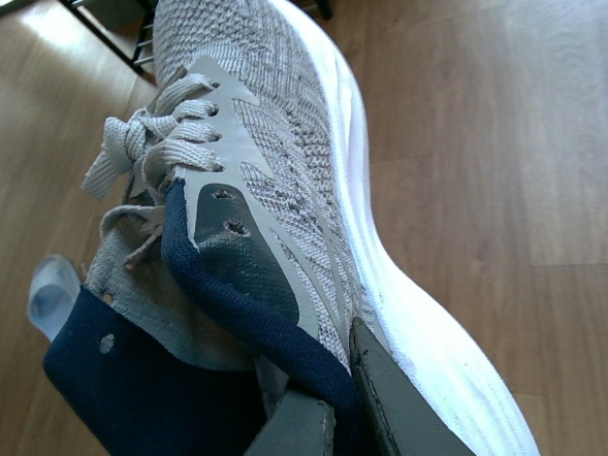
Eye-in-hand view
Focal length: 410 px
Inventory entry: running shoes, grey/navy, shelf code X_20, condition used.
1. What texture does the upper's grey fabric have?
Knitted, with small ridges
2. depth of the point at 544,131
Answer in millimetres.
544
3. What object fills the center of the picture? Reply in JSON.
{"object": "shoe"}
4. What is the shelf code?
The shelf code is X_20.
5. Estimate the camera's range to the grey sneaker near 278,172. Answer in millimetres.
112
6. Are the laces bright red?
No, the laces are a pale grey-beige.
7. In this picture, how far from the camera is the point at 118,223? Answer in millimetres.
116
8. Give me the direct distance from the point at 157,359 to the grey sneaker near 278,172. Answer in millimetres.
60
